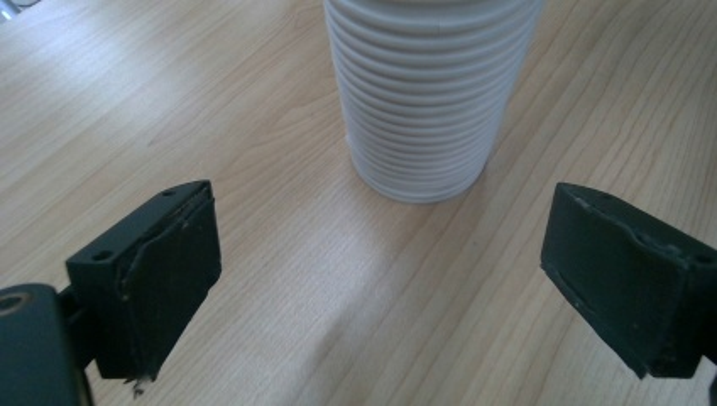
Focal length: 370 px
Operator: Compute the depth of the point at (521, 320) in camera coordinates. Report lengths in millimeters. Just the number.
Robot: 151
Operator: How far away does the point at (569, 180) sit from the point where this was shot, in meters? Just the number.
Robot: 0.180
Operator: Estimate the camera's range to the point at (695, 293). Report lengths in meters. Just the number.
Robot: 0.060
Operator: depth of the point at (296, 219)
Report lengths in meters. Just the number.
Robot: 0.183
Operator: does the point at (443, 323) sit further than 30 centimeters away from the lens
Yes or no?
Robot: no
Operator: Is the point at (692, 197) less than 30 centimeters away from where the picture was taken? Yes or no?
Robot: yes
